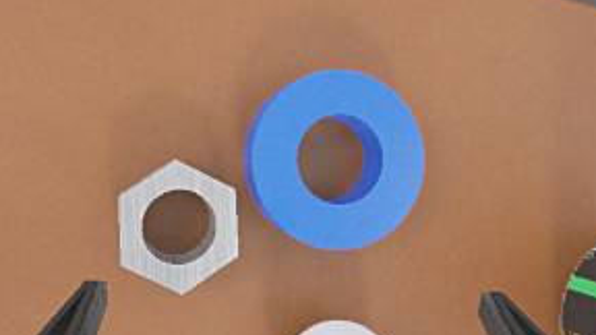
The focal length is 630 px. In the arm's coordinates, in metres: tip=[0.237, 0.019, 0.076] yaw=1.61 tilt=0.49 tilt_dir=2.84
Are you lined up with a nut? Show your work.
Nut: at (191, 261)
Going straight down, the gripper lands at: (230, 237)
Gap right in the picture ≈ -0.012 m
Gap up in the picture ≈ -0.009 m
Picture right, in the arm's axes = (cos(yaw), sin(yaw)) = (cos(1.61), sin(1.61)) = (-0.039, 0.999)
Picture up, in the arm's axes = (-sin(yaw), cos(yaw)) = (-0.999, -0.039)
Move = gap right * picture right + gap up * picture up = -0.012 * (-0.039, 0.999) + (-0.009) * (-0.999, -0.039) = (0.009, -0.012) m
Goal = tip + move = (0.237, 0.019) + (0.009, -0.012) = (0.246, 0.007) m
Distance to move = sqrt(0.009^2 + (-0.012)^2) = 0.015 m
Lined up (within 0.02 m)? 0.015 < 0.02, so yes
